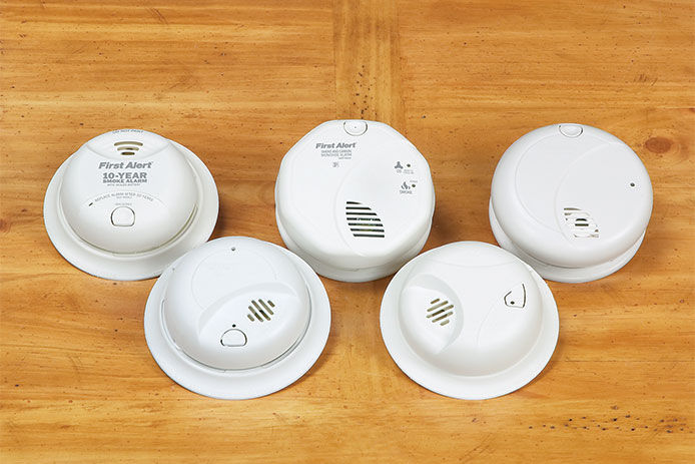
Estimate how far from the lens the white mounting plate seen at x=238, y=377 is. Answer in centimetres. approximately 100.9cm
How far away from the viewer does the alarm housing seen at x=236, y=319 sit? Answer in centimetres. approximately 99.1cm
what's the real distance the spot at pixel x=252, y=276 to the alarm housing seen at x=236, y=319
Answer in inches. approximately 1.4in
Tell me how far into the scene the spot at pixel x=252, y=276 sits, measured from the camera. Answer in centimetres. approximately 100.2cm
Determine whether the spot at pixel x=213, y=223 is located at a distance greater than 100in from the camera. no
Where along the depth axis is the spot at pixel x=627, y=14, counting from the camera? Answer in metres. approximately 1.234m
